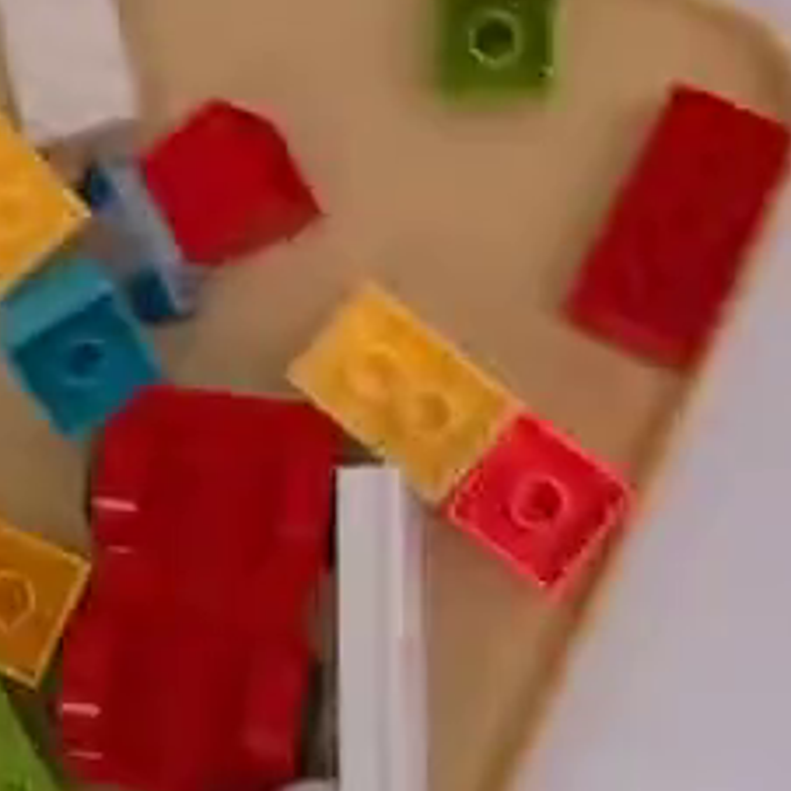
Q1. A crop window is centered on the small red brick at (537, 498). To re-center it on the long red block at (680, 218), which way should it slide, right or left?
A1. Right

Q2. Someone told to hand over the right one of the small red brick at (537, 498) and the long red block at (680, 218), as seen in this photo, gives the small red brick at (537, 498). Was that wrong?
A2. Yes

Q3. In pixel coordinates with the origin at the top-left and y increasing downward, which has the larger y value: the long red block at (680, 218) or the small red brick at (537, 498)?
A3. The small red brick

